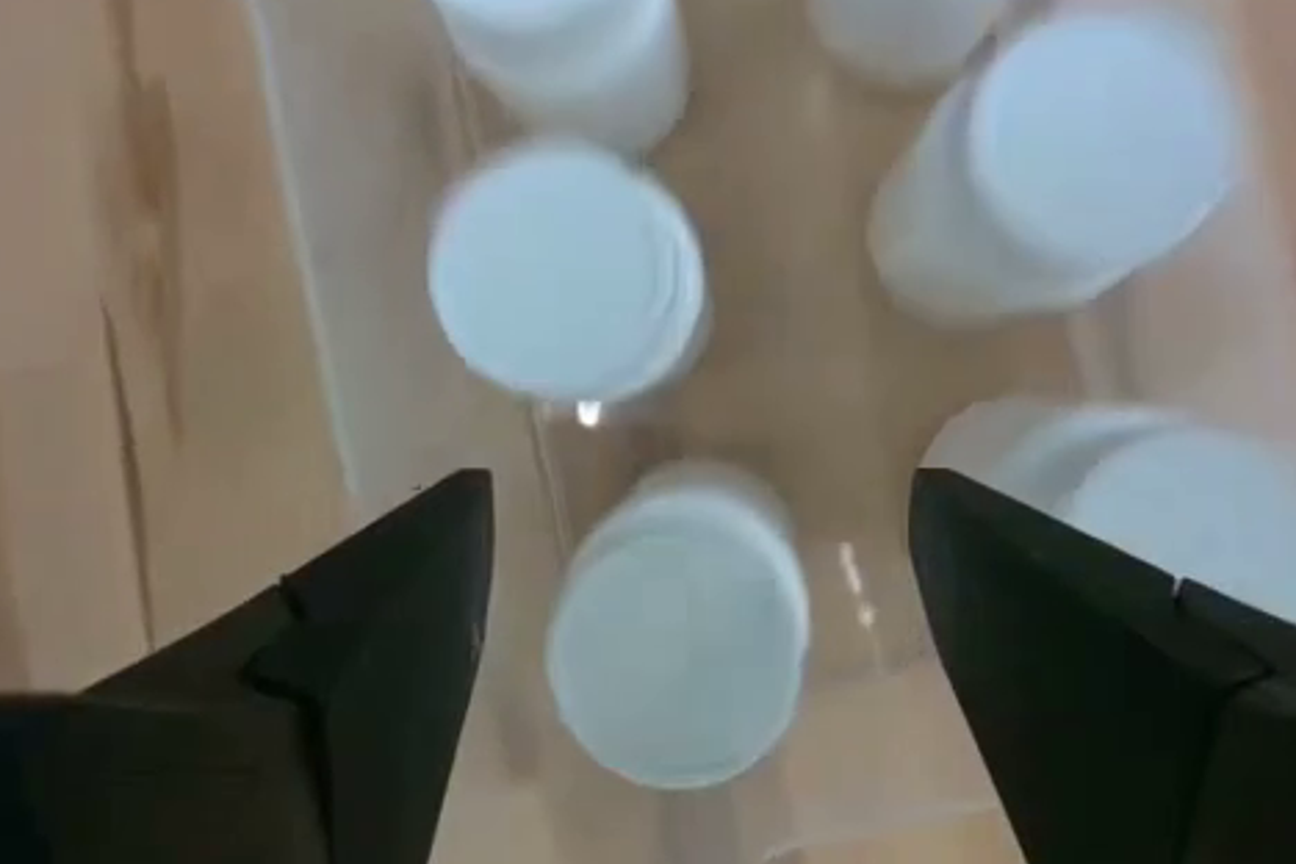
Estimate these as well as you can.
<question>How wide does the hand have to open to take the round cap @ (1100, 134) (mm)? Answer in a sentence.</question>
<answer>A gripper closing on the round cap @ (1100, 134) needs an opening of about 36 millimeters.</answer>
